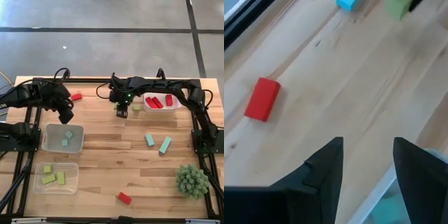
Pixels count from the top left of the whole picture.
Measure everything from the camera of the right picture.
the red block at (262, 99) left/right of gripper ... left
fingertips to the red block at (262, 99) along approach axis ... 175mm
